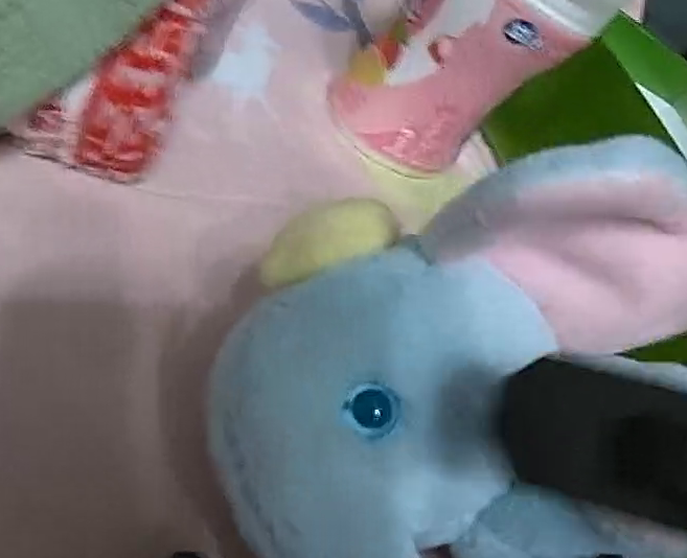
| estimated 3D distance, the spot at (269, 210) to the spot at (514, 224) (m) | 0.103 |
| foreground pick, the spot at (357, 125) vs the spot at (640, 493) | spot at (640, 493) |
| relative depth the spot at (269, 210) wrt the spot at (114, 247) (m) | 0.035 |
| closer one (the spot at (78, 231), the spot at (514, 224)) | spot at (514, 224) |
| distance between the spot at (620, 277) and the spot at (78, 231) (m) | 0.125 |
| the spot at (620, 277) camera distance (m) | 0.103 |
